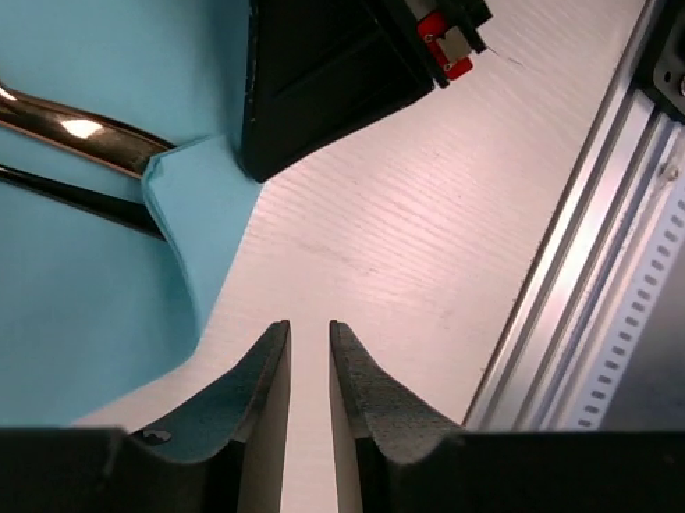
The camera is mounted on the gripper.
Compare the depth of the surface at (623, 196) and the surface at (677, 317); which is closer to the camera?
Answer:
surface at (623, 196)
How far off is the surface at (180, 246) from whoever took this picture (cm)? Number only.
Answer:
22.0
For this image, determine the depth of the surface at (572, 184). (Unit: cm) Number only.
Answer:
34.6
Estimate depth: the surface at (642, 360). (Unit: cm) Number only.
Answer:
43.2
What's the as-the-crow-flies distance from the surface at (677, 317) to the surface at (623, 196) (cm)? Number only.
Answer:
13.7
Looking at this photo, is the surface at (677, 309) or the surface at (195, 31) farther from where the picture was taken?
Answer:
surface at (677, 309)
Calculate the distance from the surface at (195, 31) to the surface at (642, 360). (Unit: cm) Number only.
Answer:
39.9
